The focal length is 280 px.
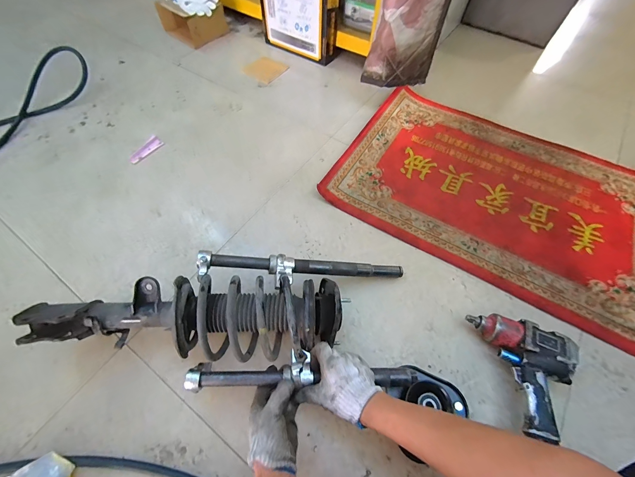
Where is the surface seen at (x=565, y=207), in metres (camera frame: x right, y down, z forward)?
(0.707, -0.089, 0.792)

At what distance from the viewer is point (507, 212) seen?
0.770m

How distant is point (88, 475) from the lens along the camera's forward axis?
479mm

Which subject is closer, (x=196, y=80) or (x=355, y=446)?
(x=355, y=446)

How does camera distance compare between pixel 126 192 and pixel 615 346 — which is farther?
pixel 126 192

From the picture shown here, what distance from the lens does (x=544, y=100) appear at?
1142 millimetres

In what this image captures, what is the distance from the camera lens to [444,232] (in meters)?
0.735

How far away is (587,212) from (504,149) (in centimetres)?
29.0

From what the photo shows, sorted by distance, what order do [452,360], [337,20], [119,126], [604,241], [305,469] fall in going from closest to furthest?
[305,469], [452,360], [604,241], [119,126], [337,20]

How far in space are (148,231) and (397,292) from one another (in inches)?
26.18

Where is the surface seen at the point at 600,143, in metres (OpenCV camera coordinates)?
(1.046, -0.352, 1.027)

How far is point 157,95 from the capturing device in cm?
105.5

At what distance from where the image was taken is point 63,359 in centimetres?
57.5

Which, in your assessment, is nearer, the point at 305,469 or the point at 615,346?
the point at 305,469

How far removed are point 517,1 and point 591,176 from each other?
2.879ft

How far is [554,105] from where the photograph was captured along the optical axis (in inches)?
44.36

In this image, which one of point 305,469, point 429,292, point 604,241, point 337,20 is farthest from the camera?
point 337,20

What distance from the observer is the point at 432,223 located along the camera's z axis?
751 mm

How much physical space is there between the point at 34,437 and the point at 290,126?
98.6cm

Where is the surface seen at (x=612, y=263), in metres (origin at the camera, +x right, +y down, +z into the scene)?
(0.750, 0.063, 0.707)

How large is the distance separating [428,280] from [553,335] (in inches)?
9.86

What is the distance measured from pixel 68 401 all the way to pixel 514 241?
1.092 meters

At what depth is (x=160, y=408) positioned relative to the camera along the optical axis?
536mm
